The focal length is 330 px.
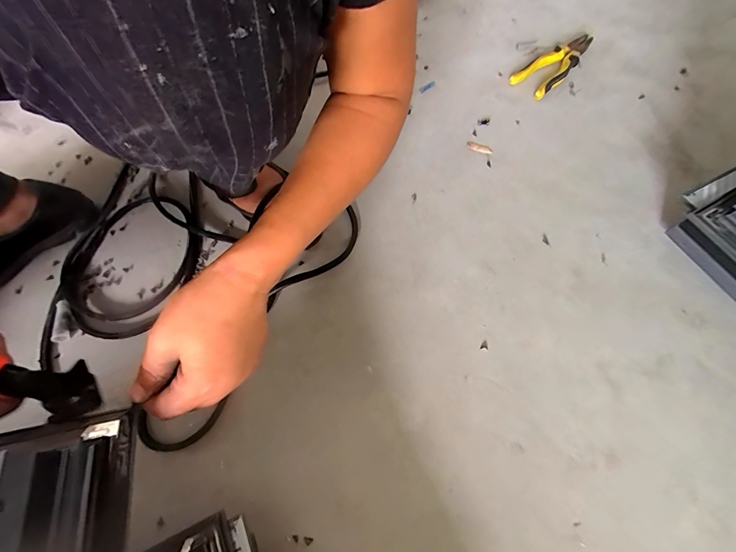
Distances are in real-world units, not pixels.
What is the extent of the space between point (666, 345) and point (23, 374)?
63.1 cm

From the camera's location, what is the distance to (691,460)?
14.35 inches

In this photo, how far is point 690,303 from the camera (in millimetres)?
424

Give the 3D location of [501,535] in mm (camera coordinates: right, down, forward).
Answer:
(137, 266, 343)

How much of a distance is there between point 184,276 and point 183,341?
0.965 feet

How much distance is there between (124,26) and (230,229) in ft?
1.369

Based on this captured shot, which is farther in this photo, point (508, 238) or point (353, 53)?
point (508, 238)

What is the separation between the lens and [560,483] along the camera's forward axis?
0.358 metres

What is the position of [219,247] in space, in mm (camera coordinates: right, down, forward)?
(-223, -42, 501)

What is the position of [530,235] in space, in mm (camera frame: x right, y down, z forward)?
(236, -59, 486)

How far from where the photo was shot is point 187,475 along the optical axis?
1.226 ft

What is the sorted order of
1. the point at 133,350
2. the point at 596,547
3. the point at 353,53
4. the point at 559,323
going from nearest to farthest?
1. the point at 353,53
2. the point at 596,547
3. the point at 559,323
4. the point at 133,350

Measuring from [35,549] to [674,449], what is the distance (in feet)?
1.825

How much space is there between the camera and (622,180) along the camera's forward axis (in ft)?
1.685

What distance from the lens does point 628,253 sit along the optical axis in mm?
461

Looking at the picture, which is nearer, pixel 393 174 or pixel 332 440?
pixel 332 440

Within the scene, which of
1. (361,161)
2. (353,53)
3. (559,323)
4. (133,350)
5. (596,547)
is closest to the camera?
(353,53)

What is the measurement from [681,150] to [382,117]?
1.853 feet

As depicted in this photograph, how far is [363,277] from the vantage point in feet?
1.558

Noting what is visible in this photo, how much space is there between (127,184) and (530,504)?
71.3cm

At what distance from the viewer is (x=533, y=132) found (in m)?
0.561

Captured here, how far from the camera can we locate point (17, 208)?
1.414ft
